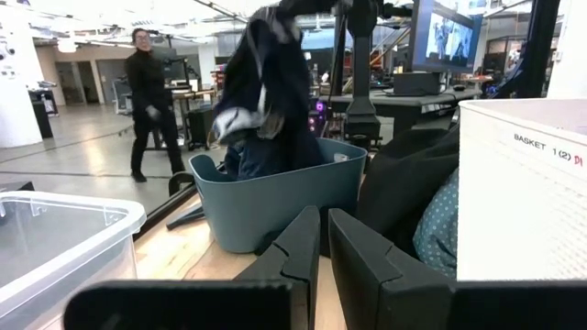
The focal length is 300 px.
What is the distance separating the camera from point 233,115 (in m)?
0.41

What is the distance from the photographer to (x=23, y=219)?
0.28 metres

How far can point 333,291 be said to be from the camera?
11.29 inches

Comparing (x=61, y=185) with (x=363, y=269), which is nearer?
(x=363, y=269)

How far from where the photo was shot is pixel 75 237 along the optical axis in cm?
26.5

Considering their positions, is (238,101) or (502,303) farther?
(238,101)

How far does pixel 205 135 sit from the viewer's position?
11.345ft

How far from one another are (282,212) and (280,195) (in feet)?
0.08

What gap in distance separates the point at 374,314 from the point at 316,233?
0.03 metres

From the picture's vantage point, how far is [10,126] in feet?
11.39

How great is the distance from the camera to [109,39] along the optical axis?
13.764ft

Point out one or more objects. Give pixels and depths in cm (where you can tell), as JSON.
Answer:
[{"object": "teal basket", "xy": [275, 197], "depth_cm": 36.7}, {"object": "dark striped cloth", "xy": [261, 87], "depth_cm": 38.7}, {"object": "clear container", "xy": [55, 238]}]

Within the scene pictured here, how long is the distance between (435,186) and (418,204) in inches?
1.06

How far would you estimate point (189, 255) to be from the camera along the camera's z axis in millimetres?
348

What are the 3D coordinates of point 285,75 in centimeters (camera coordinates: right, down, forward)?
(-1.4, -12.1, 39.1)

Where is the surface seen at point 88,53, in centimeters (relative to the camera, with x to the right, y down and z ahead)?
(-302.3, -166.1, 427.9)

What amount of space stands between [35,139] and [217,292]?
4866 mm

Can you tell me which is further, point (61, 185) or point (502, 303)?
point (61, 185)
